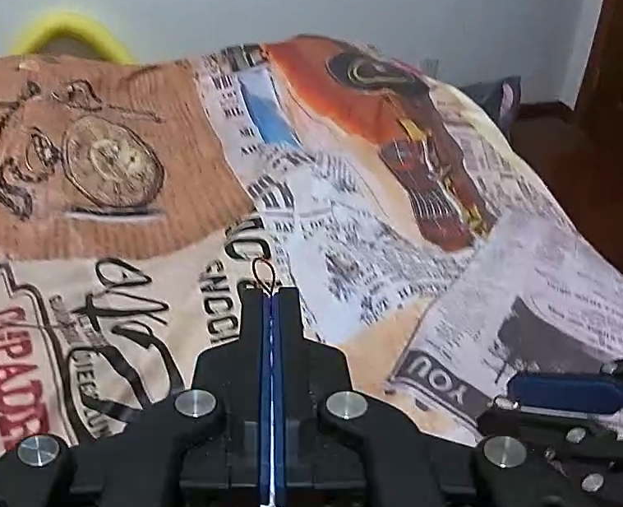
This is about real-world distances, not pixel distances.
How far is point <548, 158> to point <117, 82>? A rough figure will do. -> 177 cm or so.
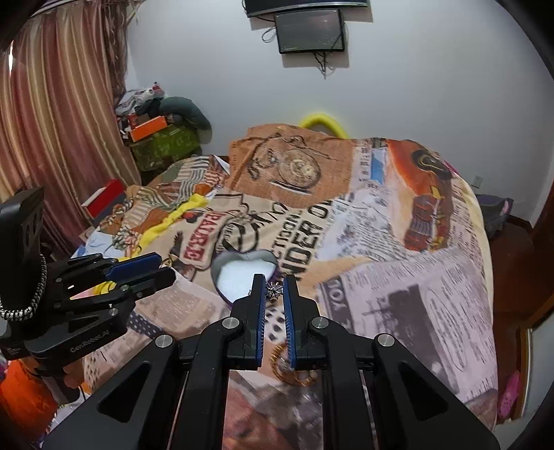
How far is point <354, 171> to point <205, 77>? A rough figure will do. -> 142 cm or so.
